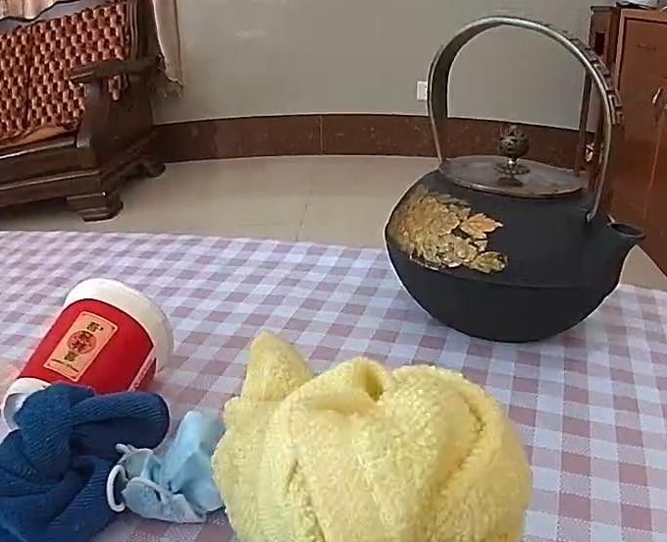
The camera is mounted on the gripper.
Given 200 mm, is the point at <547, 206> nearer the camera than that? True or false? False.
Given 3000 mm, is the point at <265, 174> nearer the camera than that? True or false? True.
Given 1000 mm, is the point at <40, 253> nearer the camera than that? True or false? True.
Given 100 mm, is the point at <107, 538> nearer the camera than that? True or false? False.
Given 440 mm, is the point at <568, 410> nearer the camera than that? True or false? True.
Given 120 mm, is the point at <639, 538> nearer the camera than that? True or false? False.
